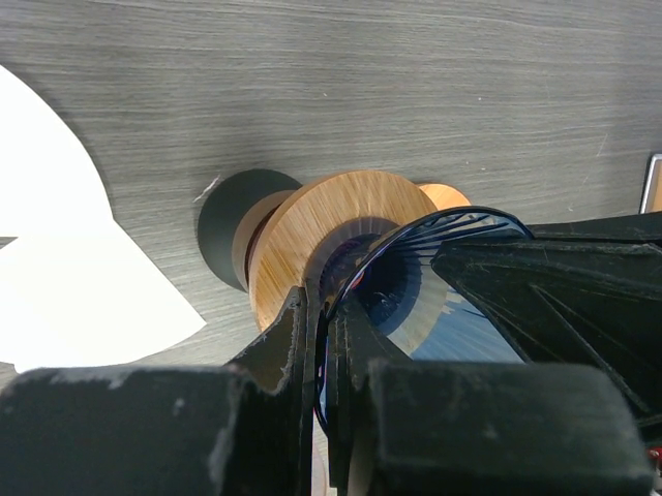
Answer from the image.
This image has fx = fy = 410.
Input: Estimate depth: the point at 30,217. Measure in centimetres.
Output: 24.1cm
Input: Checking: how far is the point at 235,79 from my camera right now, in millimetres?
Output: 275mm
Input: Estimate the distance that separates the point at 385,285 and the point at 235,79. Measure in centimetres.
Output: 18.2cm
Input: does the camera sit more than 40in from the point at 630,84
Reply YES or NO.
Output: NO
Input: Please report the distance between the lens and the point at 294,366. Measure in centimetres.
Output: 7.7cm
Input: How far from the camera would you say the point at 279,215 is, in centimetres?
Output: 16.5cm
